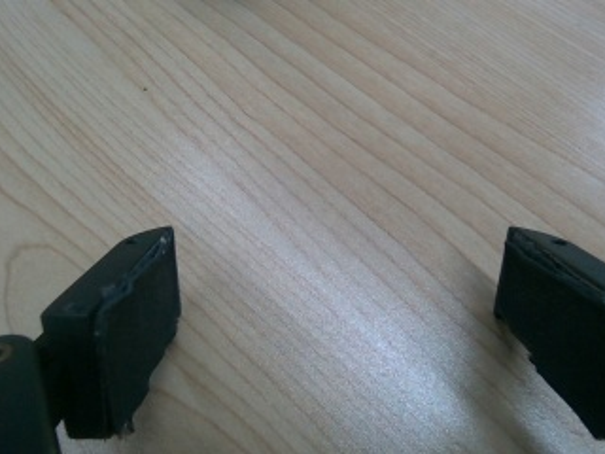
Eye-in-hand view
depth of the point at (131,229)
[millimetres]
113 mm
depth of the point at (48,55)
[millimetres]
148 mm
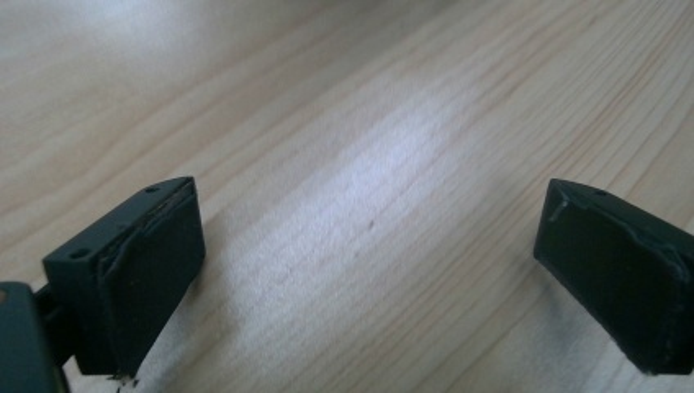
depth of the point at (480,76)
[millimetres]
128 mm
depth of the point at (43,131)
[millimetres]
112 mm
